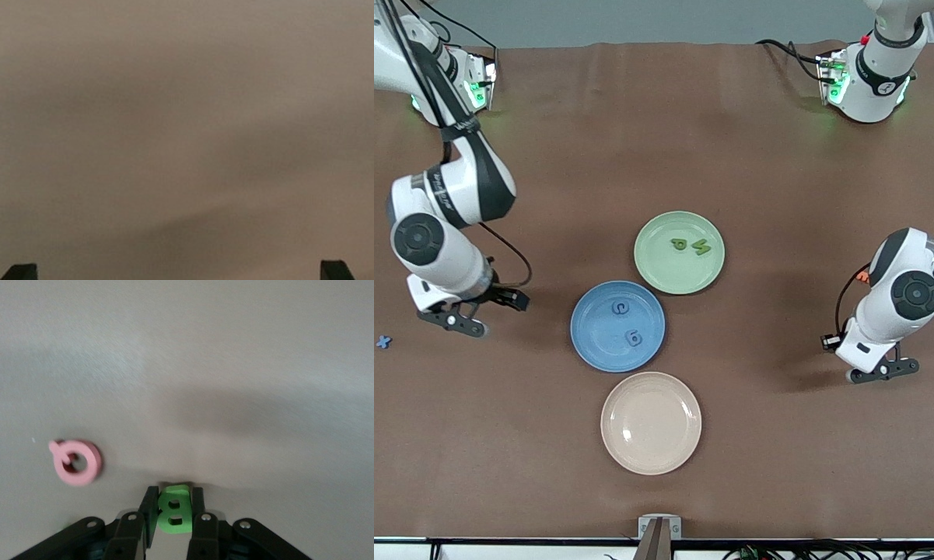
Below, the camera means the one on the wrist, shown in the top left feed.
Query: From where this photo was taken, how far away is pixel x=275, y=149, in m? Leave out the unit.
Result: 0.235
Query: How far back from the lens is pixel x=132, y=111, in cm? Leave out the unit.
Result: 23.1
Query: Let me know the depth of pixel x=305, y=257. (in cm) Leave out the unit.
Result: 25.1
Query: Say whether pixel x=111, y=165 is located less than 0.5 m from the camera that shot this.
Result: yes
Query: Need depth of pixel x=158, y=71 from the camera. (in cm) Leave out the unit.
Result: 22.5
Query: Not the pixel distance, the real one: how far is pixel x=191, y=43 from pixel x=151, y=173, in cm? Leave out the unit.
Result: 6.6
